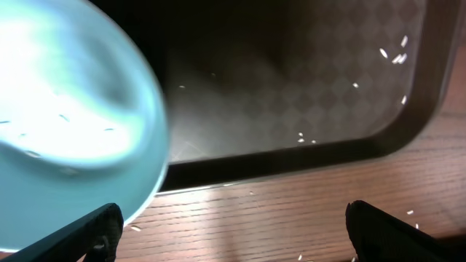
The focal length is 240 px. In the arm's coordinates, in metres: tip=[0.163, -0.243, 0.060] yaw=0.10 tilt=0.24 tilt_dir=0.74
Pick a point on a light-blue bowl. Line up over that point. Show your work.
Light-blue bowl: pixel (84, 133)
Going straight down, the gripper lands at: (213, 149)
Offset right in the image ≈ -0.078 m
Offset up in the image ≈ 0.016 m
Image right, in the arm's axes = (cos(yaw), sin(yaw)) = (cos(0.10), sin(0.10)) = (0.995, 0.100)
Image up, in the arm's axes = (-sin(yaw), cos(yaw)) = (-0.100, 0.995)
Move = offset right * image right + offset up * image up = -0.078 * (0.995, 0.100) + 0.016 * (-0.100, 0.995) = (-0.079, 0.008) m
Goal = tip + move = (0.163, -0.243) + (-0.079, 0.008) = (0.084, -0.235) m
Distance to move = sqrt((-0.079)^2 + 0.008^2) = 0.079 m
Lined up already (within 0.02 m)? 0.079 >= 0.02, so no
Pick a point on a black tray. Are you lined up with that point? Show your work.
Black tray: pixel (292, 99)
Going straight down, the gripper lands at: (213, 149)
Offset right in the image ≈ 0.054 m
Offset up in the image ≈ 0.034 m
Image right, in the arm's axes = (cos(yaw), sin(yaw)) = (cos(0.10), sin(0.10)) = (0.995, 0.100)
Image up, in the arm's axes = (-sin(yaw), cos(yaw)) = (-0.100, 0.995)
Move = offset right * image right + offset up * image up = 0.054 * (0.995, 0.100) + 0.034 * (-0.100, 0.995) = (0.050, 0.039) m
Goal = tip + move = (0.163, -0.243) + (0.050, 0.039) = (0.213, -0.204) m
Distance to move = sqrt(0.050^2 + 0.039^2) = 0.063 m
Lined up (within 0.02 m)? 0.063 >= 0.02, so no
